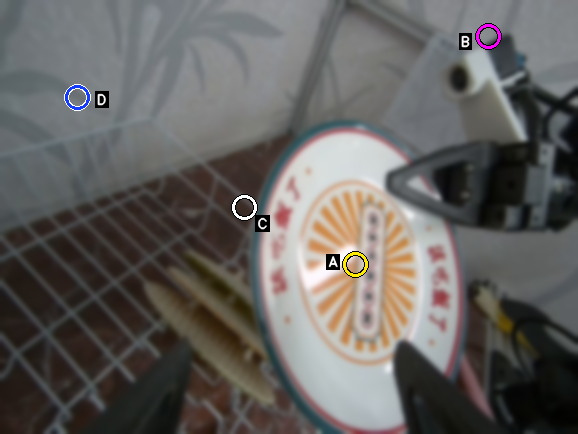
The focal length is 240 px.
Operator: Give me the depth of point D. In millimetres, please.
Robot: 348 mm
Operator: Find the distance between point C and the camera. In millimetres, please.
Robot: 527 mm
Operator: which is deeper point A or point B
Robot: Point B
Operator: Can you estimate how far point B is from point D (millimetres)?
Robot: 751 mm
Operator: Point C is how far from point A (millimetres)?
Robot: 379 mm
